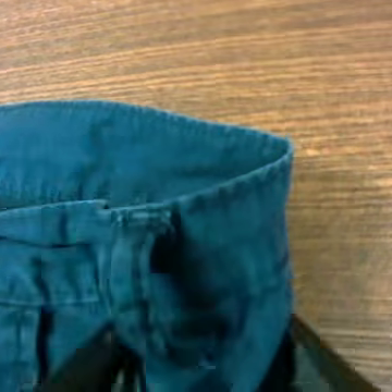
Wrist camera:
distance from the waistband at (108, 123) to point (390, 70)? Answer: 10.3 cm
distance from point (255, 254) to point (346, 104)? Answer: 6.1 cm
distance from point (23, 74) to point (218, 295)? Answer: 14.1 cm
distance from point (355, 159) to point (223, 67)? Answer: 6.2 cm
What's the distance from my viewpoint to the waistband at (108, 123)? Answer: 13.6 cm
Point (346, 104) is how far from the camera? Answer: 11.8 cm
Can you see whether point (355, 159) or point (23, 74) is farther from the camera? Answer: point (23, 74)
